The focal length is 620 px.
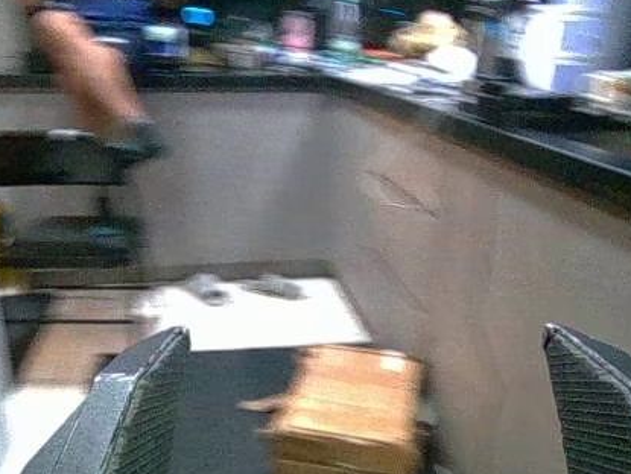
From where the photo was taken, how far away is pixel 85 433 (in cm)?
7.8

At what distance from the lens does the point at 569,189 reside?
94.4cm

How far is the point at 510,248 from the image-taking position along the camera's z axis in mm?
1111

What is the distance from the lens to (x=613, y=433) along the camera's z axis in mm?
87

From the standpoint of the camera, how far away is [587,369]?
3.81 inches

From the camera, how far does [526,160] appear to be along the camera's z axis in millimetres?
1040

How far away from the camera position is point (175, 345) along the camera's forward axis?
0.106 metres

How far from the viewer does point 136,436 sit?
8.1cm

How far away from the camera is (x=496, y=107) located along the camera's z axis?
3.825 ft
